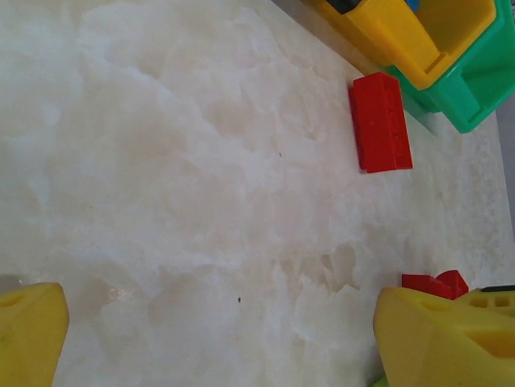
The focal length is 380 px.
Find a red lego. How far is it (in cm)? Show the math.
Position in the image: (382, 138)
Opposite edges: (372, 74), (387, 170)
Size in the image = √((387 − 372)² + (170 − 74)²) = 97 px
Physical size ≈ 6.3 cm
Distance from the camera = focal length × physical size ÷ size in the image = 380 × 6.3 ÷ 97 = 24.7 cm
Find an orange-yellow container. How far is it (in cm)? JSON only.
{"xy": [424, 41], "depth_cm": 25.6}
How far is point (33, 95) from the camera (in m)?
0.11
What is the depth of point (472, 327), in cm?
7.0
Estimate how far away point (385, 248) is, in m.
0.26
